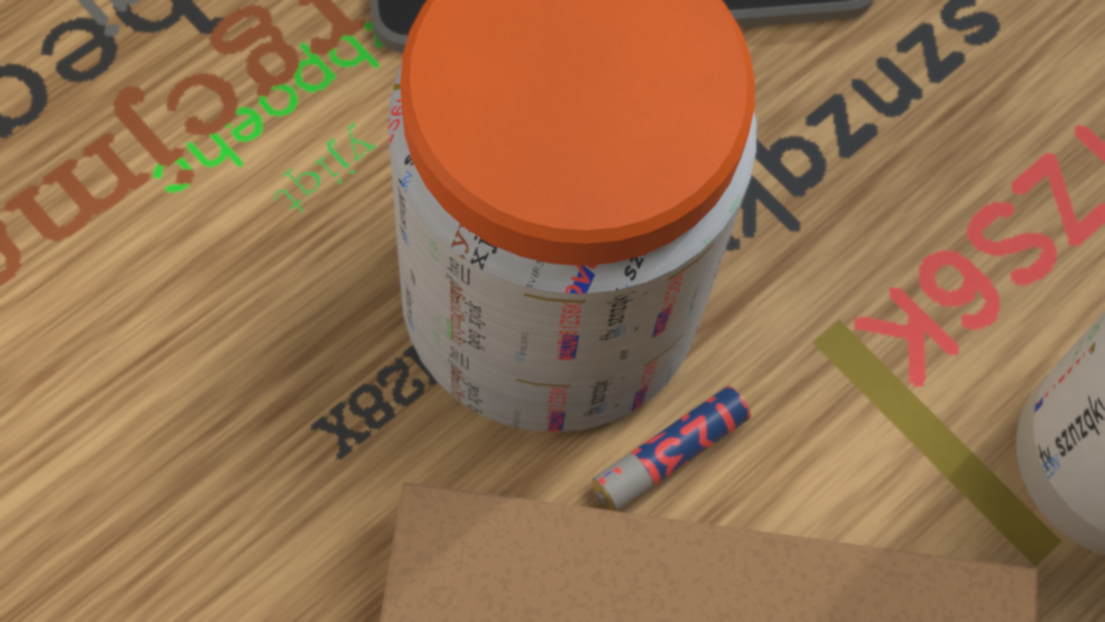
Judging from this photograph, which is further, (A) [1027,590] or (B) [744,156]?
(A) [1027,590]

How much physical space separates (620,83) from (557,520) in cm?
11.1

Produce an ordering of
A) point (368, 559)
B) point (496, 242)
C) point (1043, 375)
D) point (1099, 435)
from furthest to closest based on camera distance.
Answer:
1. point (1043, 375)
2. point (368, 559)
3. point (1099, 435)
4. point (496, 242)

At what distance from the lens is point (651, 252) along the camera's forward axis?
1.160ft

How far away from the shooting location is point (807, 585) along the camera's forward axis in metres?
0.401

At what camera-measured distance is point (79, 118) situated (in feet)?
1.548

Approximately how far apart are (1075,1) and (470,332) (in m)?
0.226

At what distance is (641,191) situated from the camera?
341mm

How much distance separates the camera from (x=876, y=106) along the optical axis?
0.486 m

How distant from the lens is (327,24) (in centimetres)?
48.7

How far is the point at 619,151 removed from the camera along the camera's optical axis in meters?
0.344

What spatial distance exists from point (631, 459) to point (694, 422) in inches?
0.75

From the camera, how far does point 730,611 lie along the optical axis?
39.7 cm

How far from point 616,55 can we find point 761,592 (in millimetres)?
132

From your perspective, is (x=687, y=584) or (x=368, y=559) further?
(x=368, y=559)

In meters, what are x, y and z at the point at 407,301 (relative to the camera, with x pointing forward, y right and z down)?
(0.423, -0.036, -0.002)

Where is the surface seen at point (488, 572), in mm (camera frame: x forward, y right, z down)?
(398, -15, 61)

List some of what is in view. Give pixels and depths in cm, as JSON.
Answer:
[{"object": "battery", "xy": [671, 448], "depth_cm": 43.3}]
